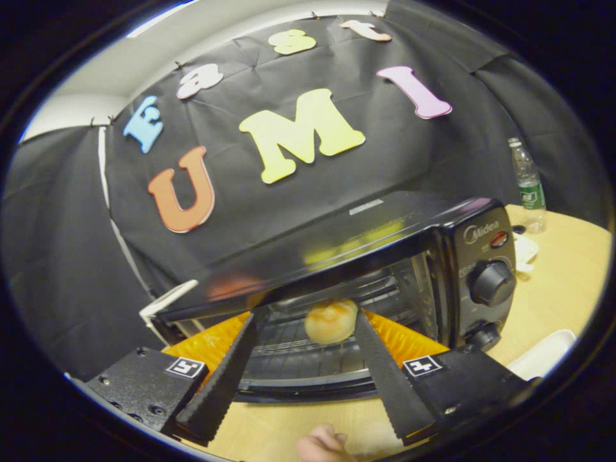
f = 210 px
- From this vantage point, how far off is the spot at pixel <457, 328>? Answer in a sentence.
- From where the picture was taken, the spot at pixel <457, 328> is about 118 mm away.
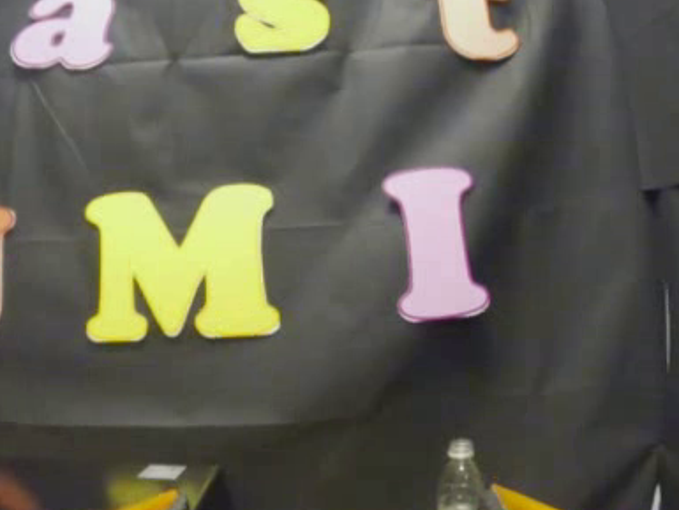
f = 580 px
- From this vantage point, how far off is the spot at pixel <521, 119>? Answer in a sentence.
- From where the picture was taken, the spot at pixel <521, 119> is about 1022 mm away.
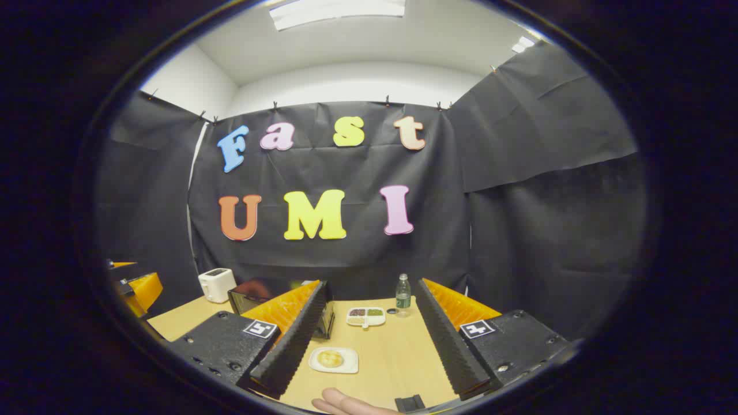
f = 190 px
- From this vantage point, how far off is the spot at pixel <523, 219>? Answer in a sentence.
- From where the picture was taken, the spot at pixel <523, 219> is about 612 mm away.
